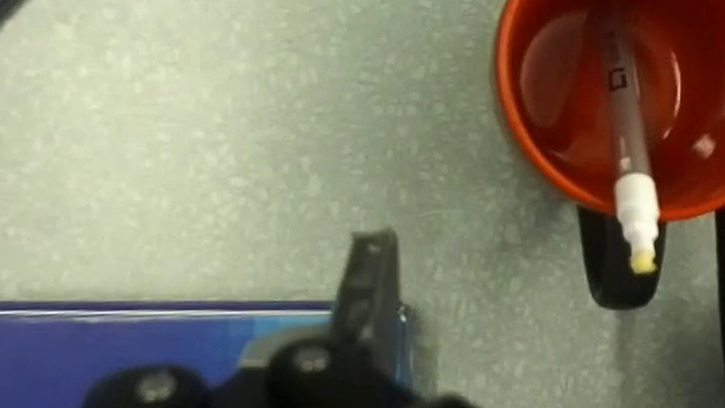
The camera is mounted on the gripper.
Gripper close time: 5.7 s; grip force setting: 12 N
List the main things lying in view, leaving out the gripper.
There is an orange-red cup with a black handle, a marker with a yellowish tip, and a flat blue object on a speckled surface.
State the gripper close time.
The gripper close time is 5.7 s.
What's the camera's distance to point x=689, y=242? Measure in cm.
32.3 cm
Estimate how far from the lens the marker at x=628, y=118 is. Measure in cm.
25.2 cm
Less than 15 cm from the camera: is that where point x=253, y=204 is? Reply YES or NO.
NO
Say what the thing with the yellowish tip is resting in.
It is resting in the orange-red cup.
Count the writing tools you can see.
There is one.
